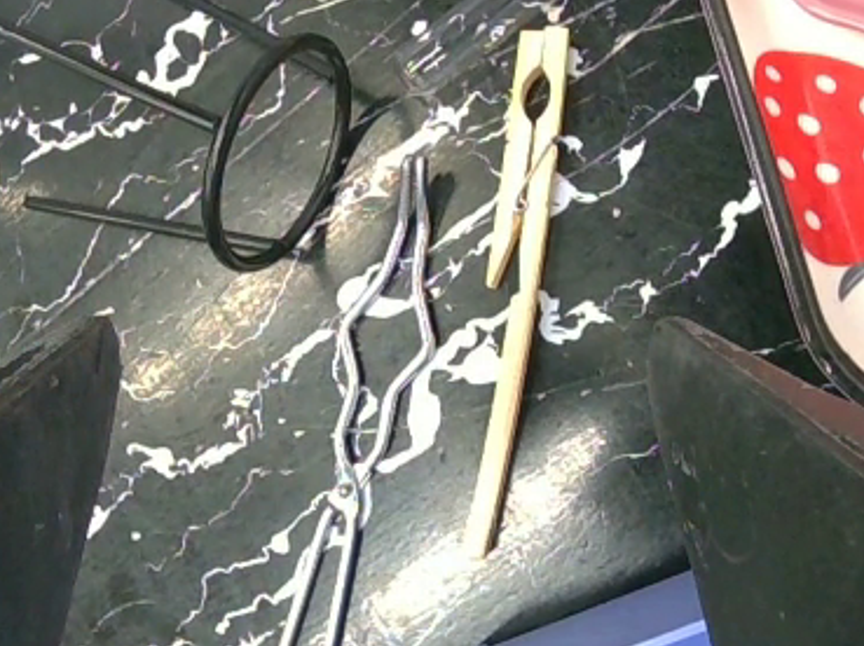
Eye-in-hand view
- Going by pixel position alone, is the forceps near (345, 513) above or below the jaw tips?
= below
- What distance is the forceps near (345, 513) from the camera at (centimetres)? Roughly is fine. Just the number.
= 32
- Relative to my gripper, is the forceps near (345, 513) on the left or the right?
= left
